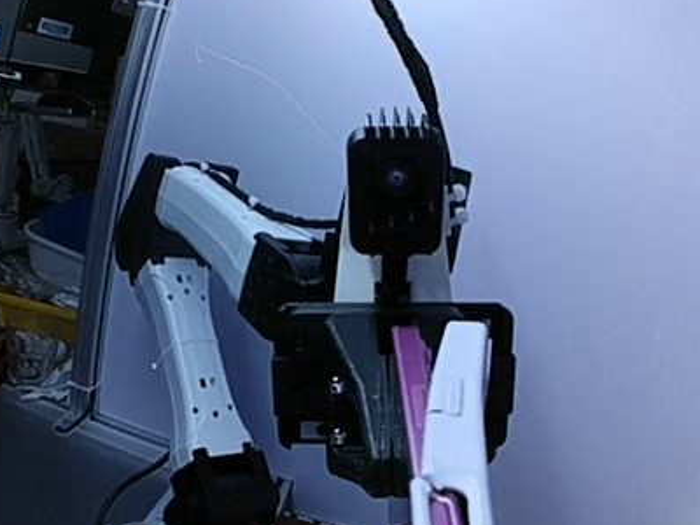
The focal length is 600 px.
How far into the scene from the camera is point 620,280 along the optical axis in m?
0.620

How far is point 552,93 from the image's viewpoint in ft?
1.953

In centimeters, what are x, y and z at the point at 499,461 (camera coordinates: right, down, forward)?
(17.9, 23.8, 67.1)

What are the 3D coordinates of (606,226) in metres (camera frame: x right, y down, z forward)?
(0.282, -0.042, 0.613)

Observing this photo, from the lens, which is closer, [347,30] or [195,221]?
[195,221]

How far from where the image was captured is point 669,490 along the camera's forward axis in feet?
2.139

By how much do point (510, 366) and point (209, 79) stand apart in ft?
1.726

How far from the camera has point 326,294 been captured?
348 mm

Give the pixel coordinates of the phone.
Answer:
(412, 385)

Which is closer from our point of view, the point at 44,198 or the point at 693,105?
the point at 693,105

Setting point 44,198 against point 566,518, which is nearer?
point 566,518

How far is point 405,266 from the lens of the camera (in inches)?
9.43

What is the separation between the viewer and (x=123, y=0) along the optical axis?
2.378 ft

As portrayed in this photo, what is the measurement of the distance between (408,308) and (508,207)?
1.392ft

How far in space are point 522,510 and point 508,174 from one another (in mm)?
411

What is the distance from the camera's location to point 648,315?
62.2cm

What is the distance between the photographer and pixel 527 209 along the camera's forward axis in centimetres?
62.0

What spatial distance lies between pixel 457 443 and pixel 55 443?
68.6cm
